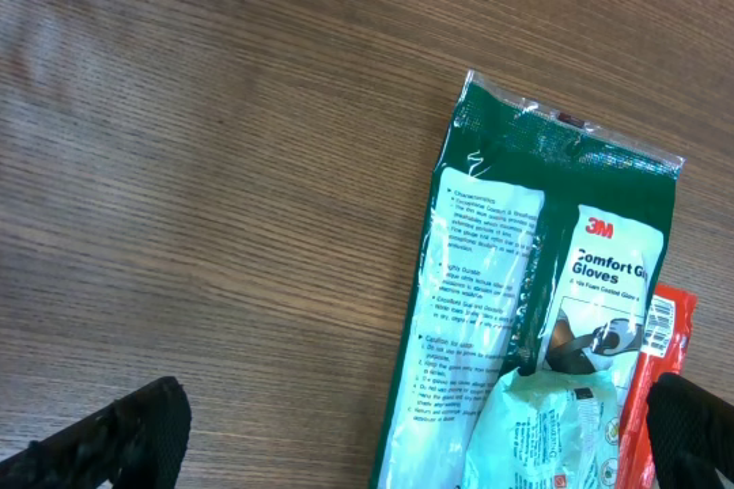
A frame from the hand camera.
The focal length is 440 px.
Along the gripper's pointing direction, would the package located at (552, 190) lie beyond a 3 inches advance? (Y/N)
Y
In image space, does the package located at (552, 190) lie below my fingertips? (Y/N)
N.
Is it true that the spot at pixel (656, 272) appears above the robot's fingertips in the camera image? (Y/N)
Y.
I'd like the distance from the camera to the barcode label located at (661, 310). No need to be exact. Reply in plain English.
9 inches from the camera.
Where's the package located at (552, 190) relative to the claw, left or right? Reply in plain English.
Right, that's it.
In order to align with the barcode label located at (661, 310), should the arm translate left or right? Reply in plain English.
Right!
